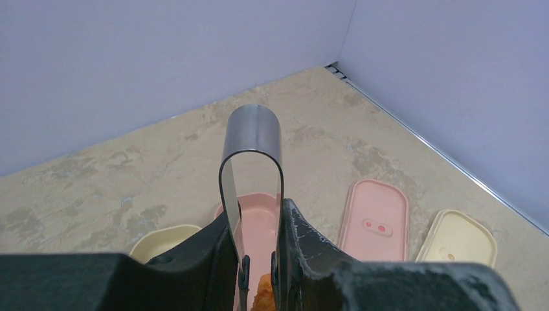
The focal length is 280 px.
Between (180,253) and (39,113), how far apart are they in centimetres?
47.1

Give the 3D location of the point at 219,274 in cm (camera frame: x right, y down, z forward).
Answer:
(-1.7, 3.4, 8.0)

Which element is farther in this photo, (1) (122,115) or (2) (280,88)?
(2) (280,88)

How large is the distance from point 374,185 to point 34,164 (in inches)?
22.50

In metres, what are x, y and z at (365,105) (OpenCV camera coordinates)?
(0.203, -0.123, 0.650)

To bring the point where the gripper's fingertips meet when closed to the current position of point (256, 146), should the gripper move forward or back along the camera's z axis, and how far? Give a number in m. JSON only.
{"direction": "back", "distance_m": 0.063}

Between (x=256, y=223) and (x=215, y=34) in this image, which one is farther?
(x=215, y=34)

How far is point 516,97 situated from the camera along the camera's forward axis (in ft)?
1.577

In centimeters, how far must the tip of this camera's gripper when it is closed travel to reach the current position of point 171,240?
28.6

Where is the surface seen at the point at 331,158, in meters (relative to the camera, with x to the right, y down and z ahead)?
(0.101, 0.001, 0.532)

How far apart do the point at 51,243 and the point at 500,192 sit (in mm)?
783

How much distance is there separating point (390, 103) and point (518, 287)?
0.441 m

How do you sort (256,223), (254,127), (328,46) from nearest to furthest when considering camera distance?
(254,127) < (256,223) < (328,46)

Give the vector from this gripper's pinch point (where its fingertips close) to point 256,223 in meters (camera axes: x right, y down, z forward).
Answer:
(-0.026, 0.076, 0.275)

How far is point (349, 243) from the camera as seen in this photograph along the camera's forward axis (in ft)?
1.376

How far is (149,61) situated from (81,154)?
0.198 meters

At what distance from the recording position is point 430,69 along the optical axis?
0.580 metres

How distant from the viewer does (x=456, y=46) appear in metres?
0.525

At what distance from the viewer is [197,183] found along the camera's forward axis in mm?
462

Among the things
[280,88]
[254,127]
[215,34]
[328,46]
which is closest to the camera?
[254,127]

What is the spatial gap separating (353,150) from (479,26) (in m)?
0.306

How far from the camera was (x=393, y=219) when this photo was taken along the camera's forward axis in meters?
0.453

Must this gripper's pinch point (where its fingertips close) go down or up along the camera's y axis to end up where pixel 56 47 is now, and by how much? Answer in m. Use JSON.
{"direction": "up", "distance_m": 0.172}

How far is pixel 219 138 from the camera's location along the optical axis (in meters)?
0.530

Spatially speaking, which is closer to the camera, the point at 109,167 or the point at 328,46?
the point at 109,167

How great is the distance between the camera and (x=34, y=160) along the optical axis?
1.458ft

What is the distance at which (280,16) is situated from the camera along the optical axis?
559mm
